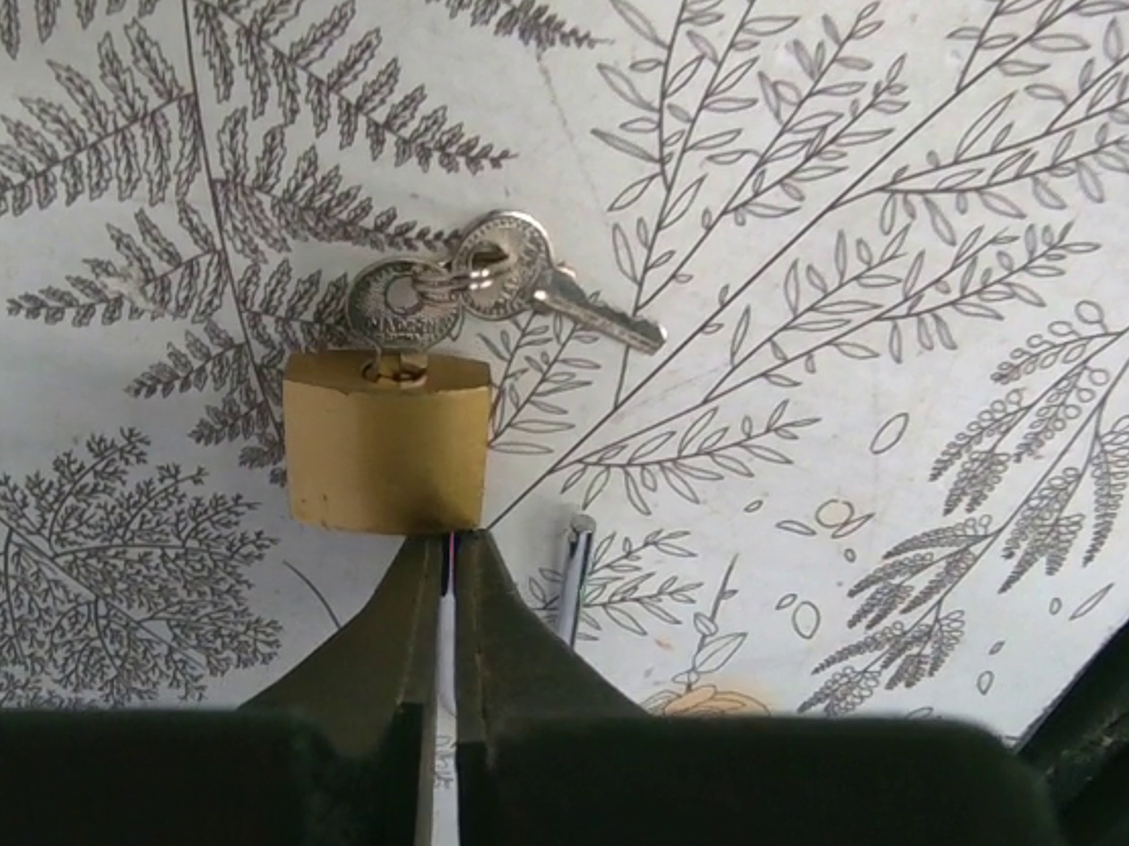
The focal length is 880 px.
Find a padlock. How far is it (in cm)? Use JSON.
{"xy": [387, 413], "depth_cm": 12.3}
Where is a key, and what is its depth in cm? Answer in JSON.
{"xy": [517, 281], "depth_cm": 12.7}
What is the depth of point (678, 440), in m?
0.140
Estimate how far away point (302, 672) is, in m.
0.087
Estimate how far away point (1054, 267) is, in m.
0.125
